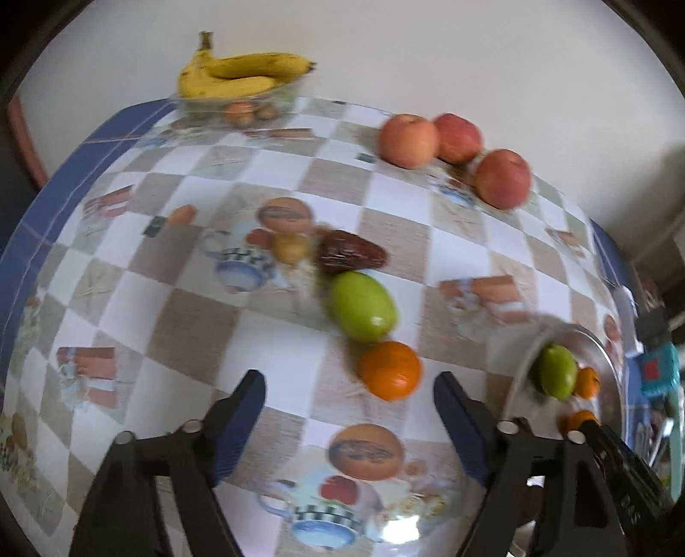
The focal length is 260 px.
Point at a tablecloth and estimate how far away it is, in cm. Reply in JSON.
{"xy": [180, 309], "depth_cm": 17.3}
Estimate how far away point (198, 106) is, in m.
0.245
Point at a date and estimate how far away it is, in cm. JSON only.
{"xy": [350, 253], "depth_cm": 18.3}
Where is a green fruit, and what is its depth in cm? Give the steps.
Pixel: (361, 306)
Edges: (337, 275), (385, 338)
Span in pixels = sqrt((385 - 337)^2 + (338 - 275)^2) = 79 px
Real span ≈ 5.1 cm
Depth = focal length * real span / span in pixels = 260 * 5.1 / 79 = 16.8 cm
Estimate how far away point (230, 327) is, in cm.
17.5
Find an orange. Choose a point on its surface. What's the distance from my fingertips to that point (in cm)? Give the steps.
Where the fingertips would meet: pixel (346, 369), depth ≈ 13.1 cm
Orange: pixel (390, 369), depth ≈ 15.0 cm
Forward = object depth - fingertip depth = 15.0 - 13.1 = 1.9 cm
Right of the fingertips ≈ 2.6 cm
Down from the fingertips ≈ 0.6 cm
Distance = sqrt(forward^2 + right^2 + down^2) = sqrt(1.9^2 + 2.6^2 + 0.6^2) = 3.3 cm
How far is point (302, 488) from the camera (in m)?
0.136
